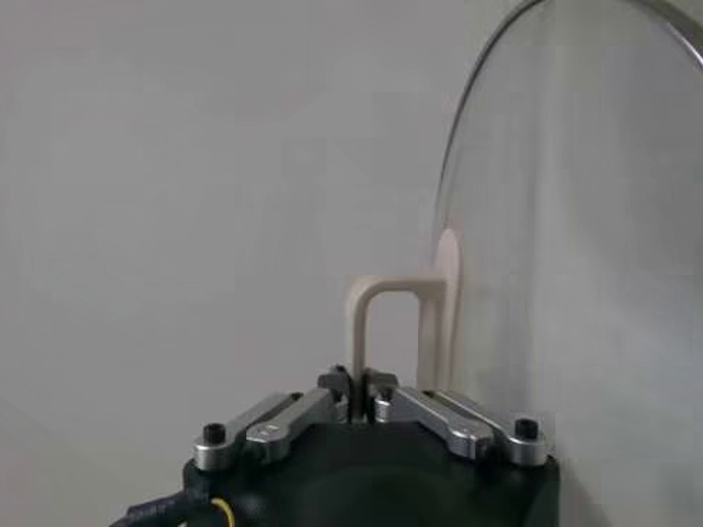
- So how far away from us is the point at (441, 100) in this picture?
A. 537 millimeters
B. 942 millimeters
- A
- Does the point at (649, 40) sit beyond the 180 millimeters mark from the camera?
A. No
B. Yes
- B
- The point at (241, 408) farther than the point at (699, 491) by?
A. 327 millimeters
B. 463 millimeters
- A
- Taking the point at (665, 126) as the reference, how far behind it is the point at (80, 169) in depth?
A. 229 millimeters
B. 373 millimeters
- A
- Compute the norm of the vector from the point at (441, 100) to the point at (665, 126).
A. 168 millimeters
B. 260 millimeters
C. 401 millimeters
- B
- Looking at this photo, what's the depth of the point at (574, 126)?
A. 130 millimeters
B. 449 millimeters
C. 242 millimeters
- B
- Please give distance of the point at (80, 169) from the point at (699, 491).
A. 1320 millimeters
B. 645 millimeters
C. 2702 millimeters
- B
